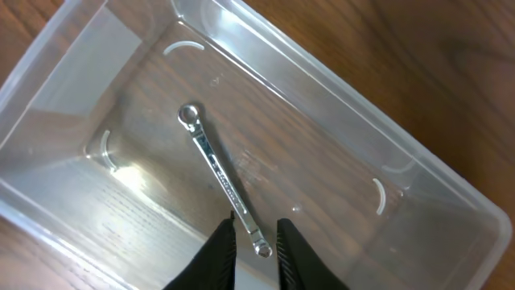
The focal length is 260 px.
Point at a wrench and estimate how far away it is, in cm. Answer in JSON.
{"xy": [214, 164], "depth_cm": 25.7}
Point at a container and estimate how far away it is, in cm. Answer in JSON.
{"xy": [48, 96], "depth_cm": 16.6}
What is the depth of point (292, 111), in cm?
26.1
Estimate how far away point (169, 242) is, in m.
0.261
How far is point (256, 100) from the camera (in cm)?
25.7
